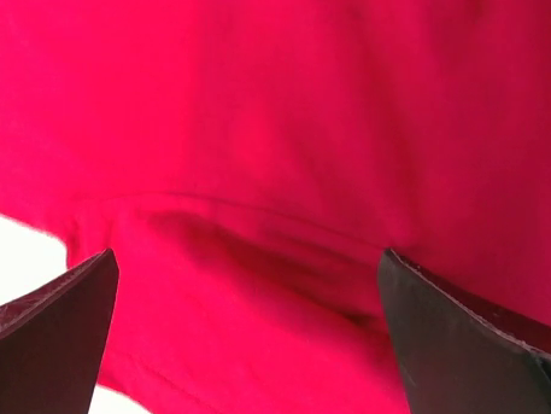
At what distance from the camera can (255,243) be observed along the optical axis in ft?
0.57

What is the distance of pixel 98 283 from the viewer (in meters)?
0.13

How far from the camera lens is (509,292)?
140mm

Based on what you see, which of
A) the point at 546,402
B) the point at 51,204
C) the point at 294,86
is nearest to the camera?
the point at 546,402

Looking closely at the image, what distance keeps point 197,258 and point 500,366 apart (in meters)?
0.12

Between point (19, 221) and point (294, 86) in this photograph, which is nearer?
point (294, 86)

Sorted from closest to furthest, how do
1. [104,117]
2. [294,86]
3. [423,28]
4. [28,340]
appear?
1. [28,340]
2. [423,28]
3. [294,86]
4. [104,117]

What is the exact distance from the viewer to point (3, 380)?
3.19 inches

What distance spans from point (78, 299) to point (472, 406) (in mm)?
91

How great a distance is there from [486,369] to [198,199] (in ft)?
0.40

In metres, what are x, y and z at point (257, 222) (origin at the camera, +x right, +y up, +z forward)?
(-0.007, -0.006, 0.172)

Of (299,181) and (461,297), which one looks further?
(299,181)

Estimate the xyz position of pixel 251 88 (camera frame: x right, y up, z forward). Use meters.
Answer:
(-0.009, 0.041, 0.163)

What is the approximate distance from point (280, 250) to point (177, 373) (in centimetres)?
7.6

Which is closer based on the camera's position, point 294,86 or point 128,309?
point 294,86

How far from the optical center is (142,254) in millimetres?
193

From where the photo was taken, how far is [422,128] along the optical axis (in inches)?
5.58

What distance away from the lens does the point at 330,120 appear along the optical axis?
152mm

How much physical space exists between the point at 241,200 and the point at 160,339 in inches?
2.92

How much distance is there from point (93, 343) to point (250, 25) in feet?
0.37

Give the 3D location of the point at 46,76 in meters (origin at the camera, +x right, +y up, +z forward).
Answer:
(-0.103, 0.059, 0.205)

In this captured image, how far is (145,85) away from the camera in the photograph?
18.2 cm

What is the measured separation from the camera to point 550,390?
0.07 m
